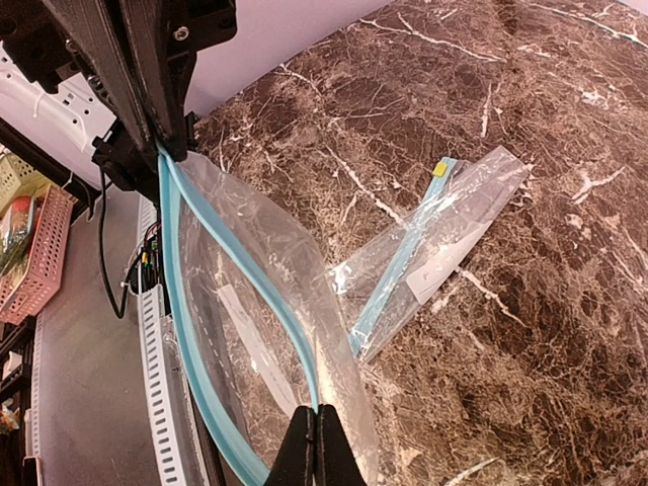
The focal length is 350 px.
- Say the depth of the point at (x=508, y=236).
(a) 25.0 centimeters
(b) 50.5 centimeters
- (a)
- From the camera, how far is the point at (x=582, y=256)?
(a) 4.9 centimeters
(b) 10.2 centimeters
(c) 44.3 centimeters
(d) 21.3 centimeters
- (d)
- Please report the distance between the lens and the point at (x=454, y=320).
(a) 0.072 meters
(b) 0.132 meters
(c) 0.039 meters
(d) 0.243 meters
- (d)
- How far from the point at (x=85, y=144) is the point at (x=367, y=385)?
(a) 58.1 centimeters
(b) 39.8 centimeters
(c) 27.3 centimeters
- (b)
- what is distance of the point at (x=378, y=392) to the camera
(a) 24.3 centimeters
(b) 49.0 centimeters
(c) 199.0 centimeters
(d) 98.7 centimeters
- (a)
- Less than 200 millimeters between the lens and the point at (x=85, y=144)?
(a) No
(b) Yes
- (a)
